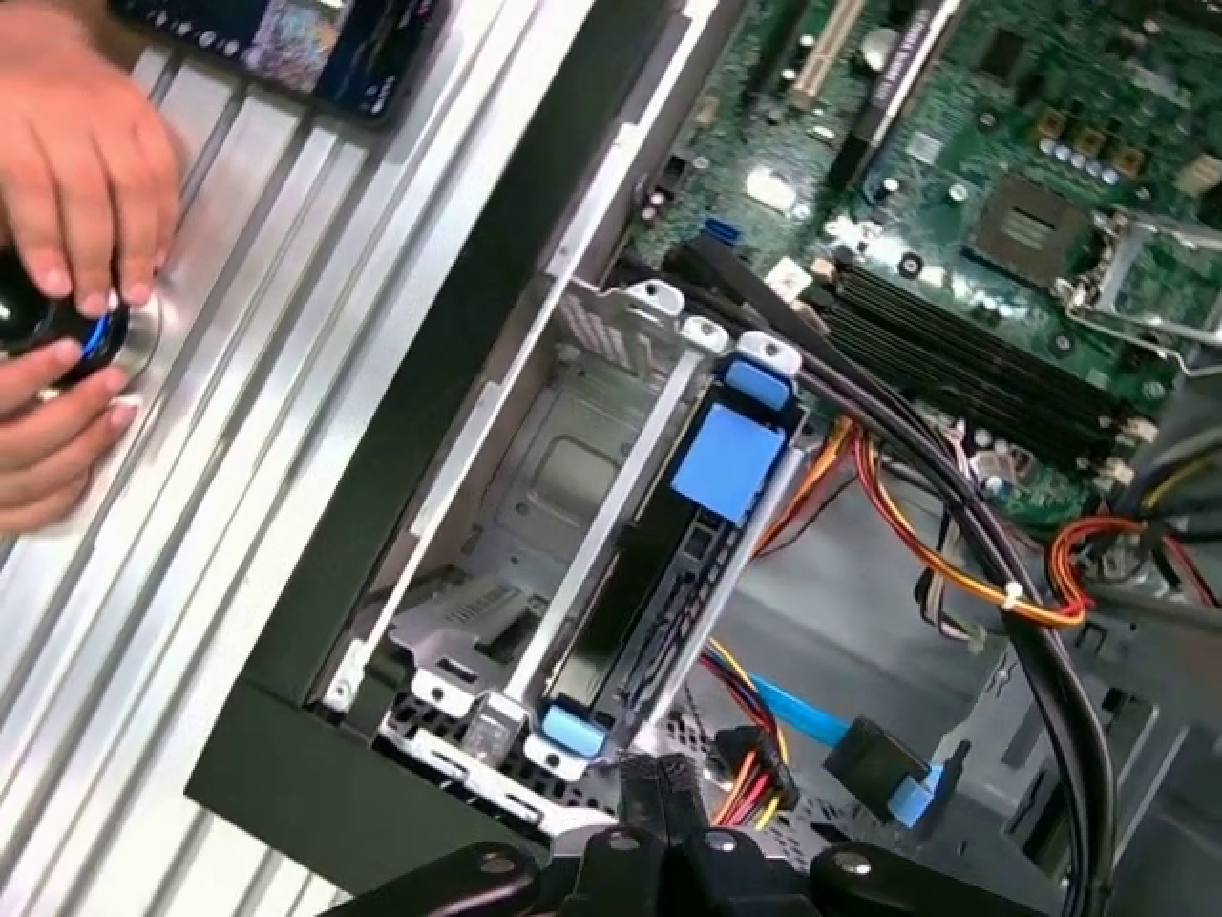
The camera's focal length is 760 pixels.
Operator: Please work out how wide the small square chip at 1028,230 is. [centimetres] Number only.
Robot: 4.3
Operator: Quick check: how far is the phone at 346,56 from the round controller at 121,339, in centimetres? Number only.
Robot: 17.4
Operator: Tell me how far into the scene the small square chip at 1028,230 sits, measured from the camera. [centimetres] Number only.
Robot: 33.3
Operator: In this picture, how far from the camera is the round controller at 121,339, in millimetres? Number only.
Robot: 360
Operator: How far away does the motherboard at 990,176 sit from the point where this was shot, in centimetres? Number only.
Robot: 33.5
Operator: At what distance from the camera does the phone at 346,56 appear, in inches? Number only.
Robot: 14.2
